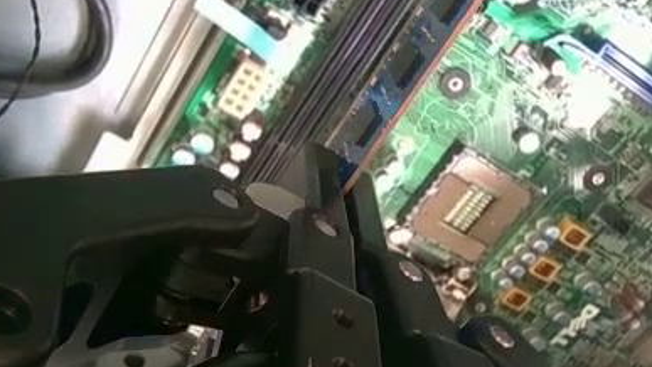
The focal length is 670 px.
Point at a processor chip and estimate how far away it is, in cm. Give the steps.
Location: (475, 201)
Edges: (445, 248), (498, 166)
Size in the image = √((498 − 445)² + (248 − 166)²) = 98 px
Actual size ≈ 4.1 cm
Distance = focal length × actual size ÷ size in the image = 670 × 4.1 ÷ 98 = 28.0 cm
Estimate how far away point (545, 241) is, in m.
0.279
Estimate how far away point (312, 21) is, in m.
0.231
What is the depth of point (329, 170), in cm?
14.5
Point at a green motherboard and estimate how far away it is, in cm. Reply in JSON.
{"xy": [610, 157], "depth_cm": 26.6}
